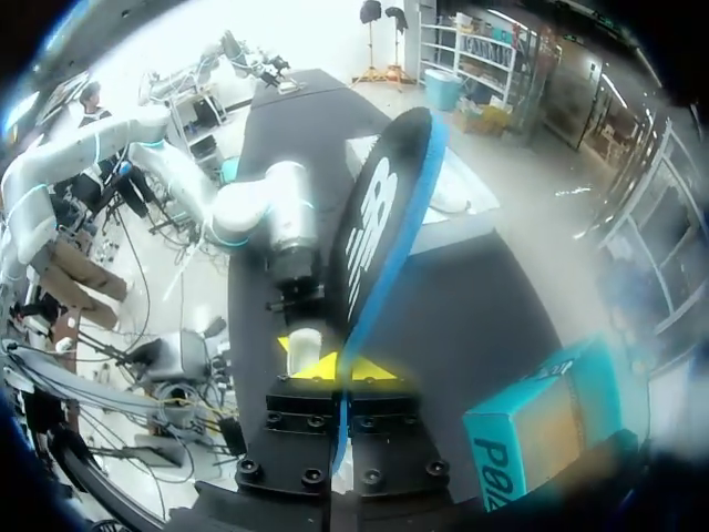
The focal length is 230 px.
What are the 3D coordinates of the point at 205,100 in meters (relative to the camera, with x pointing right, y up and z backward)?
(-2.460, 2.922, -2.703)

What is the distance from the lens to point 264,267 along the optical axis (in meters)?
0.521

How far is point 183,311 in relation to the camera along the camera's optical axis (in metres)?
1.307

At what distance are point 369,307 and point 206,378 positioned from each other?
50.12 inches

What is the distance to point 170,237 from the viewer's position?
1.691 meters

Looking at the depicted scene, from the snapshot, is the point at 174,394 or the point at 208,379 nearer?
the point at 174,394

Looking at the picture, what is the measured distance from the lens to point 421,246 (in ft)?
1.614

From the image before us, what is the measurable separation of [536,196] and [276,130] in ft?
7.908

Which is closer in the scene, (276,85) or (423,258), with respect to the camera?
(423,258)

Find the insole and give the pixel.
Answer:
[377,237]

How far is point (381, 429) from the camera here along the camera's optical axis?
66mm

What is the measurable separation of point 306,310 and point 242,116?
418.5 cm

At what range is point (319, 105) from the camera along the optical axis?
106.0cm

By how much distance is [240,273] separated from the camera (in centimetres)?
51.8

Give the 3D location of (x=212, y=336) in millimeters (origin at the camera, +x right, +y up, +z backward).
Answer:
(-798, -400, -1178)

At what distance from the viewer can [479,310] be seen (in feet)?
1.406

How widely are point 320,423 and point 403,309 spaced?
15.70 inches

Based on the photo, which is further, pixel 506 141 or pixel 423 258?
pixel 506 141
